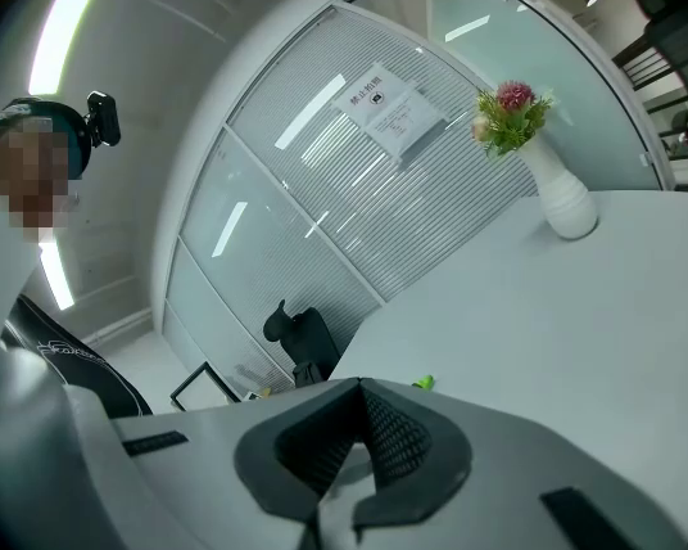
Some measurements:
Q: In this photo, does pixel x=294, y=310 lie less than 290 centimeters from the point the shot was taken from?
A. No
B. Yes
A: B
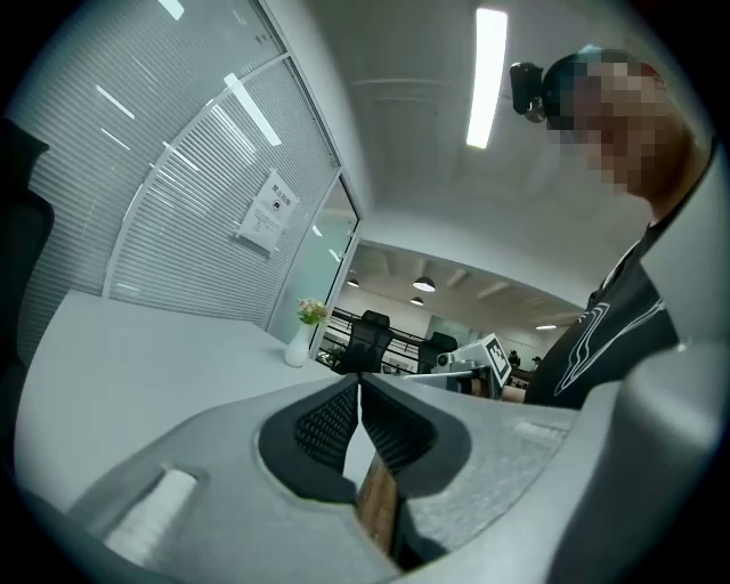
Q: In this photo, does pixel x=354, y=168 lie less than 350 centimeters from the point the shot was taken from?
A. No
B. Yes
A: B
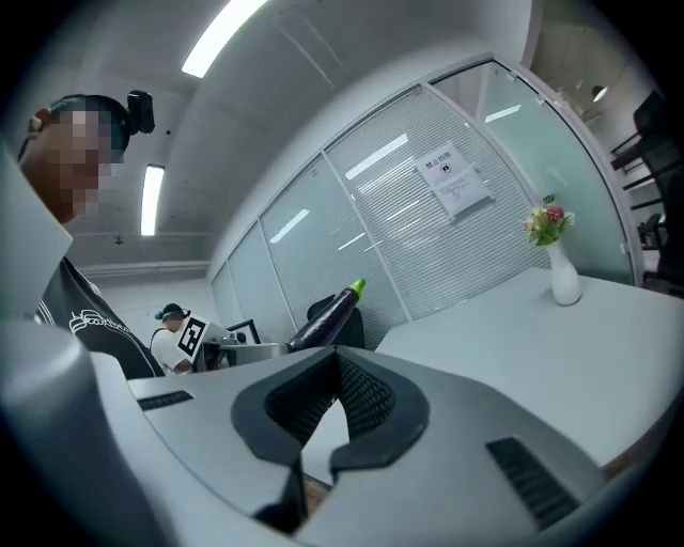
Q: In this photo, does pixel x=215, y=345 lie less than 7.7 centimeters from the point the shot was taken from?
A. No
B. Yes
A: A
